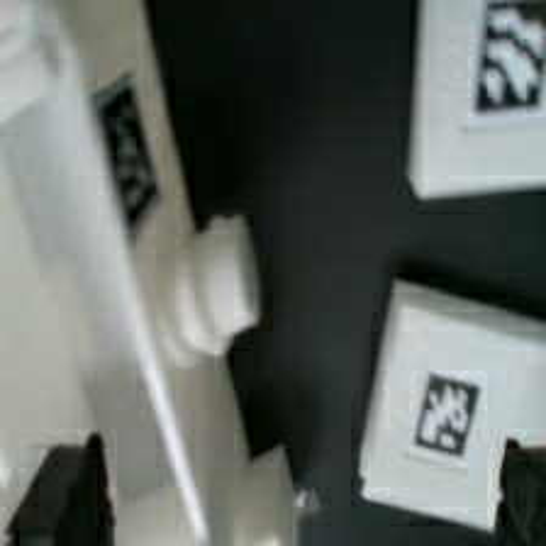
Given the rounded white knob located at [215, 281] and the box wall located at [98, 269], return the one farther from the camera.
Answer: The box wall
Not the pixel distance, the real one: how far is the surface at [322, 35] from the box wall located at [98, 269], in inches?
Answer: Roughly 3.9 inches
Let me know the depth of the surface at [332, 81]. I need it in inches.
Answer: Roughly 5.2 inches
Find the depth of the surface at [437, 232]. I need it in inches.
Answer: Roughly 5.6 inches
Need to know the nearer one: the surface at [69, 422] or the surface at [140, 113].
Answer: The surface at [140, 113]
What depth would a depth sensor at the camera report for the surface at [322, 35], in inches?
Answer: Roughly 5.0 inches
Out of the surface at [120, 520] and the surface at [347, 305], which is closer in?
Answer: The surface at [347, 305]
